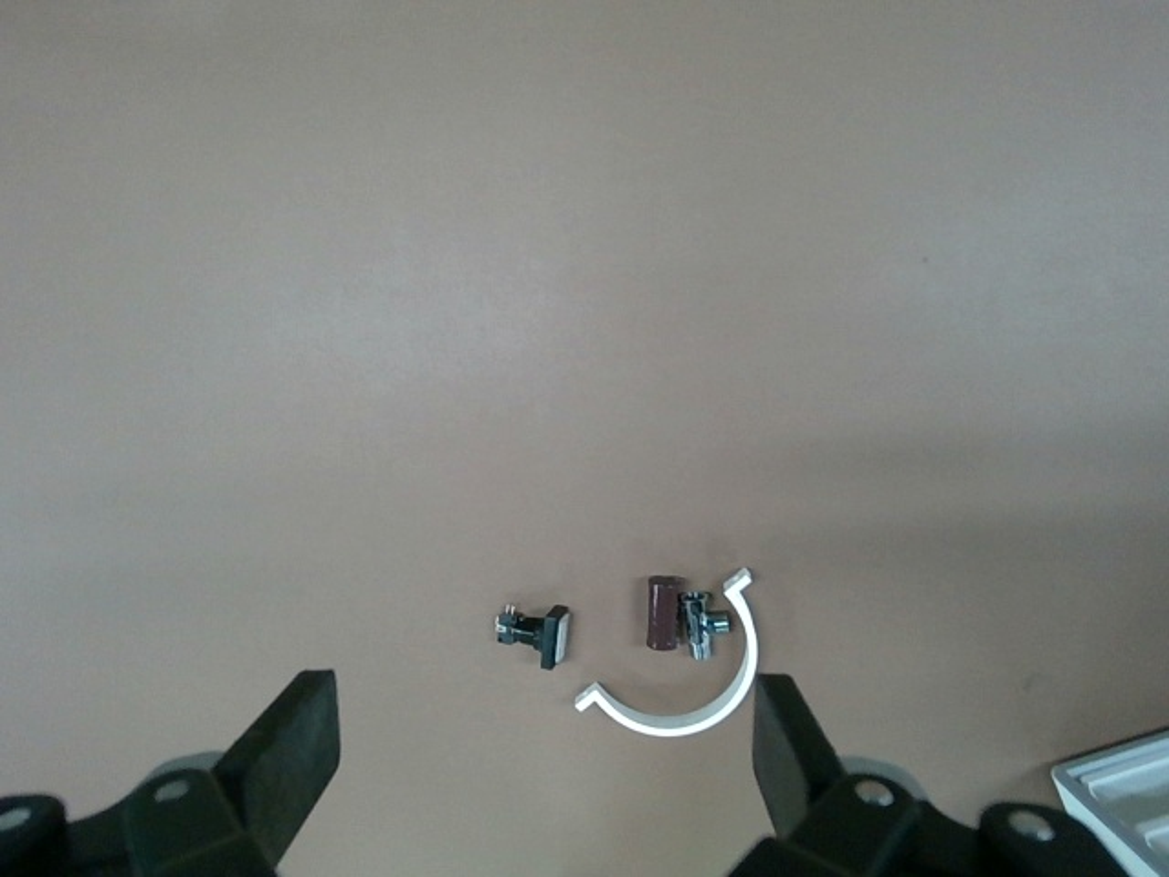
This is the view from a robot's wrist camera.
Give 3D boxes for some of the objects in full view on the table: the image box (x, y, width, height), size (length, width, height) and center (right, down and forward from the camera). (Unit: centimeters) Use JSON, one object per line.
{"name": "dark brown cylinder", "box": [647, 576, 40, 74], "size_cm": [5.9, 2.8, 2.4], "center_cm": [7.3, 15.3, 63.1]}

